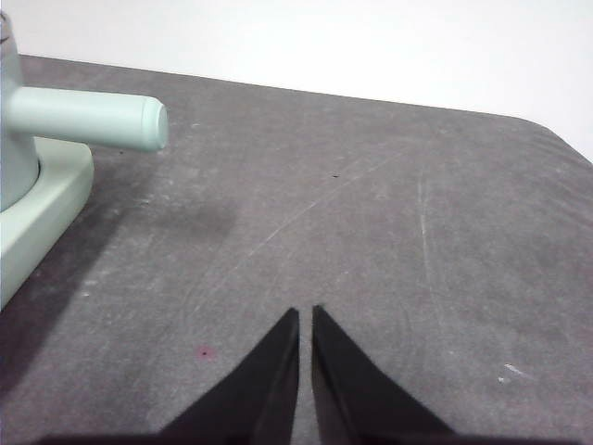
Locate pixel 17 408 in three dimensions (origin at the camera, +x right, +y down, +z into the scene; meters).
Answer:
(-0.141, 0.092, 0.204)

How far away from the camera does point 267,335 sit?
10.3 centimetres

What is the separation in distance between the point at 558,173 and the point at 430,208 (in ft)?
0.808

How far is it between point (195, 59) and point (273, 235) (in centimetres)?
44.4

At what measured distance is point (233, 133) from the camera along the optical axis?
0.514 meters

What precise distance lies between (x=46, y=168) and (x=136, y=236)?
0.254 feet

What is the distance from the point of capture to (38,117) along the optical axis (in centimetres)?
22.7

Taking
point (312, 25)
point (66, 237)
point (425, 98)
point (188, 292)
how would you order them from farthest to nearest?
1. point (425, 98)
2. point (312, 25)
3. point (66, 237)
4. point (188, 292)

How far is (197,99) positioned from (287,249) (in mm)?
349

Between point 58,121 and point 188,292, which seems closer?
point 58,121

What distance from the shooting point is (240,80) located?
0.690 meters

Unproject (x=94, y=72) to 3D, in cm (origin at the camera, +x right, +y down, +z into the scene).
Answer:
(-31.0, -22.0, 62.3)

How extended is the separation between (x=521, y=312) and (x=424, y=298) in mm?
74

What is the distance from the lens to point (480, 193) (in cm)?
47.3

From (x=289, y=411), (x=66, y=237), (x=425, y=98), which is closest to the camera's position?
(x=289, y=411)

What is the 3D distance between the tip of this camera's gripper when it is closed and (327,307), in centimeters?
17.2

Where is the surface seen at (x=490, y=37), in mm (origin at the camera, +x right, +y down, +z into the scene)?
(294, -290, 662)

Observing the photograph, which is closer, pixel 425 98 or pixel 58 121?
pixel 58 121

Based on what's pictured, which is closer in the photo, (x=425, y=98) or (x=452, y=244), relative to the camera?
(x=452, y=244)

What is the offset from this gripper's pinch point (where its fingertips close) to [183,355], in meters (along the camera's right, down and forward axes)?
(-0.071, 0.048, 0.120)

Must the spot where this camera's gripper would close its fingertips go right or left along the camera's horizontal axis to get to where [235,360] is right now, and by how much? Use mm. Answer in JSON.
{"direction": "left", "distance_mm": 41}

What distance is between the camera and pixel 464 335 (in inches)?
11.35

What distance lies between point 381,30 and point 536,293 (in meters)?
0.482

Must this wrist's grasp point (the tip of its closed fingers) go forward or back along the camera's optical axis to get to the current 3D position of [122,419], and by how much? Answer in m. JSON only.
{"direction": "forward", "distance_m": 0.085}

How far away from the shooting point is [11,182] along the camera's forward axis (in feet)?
0.804

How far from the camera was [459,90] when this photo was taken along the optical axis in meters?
0.707

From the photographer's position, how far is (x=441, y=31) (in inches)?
25.89
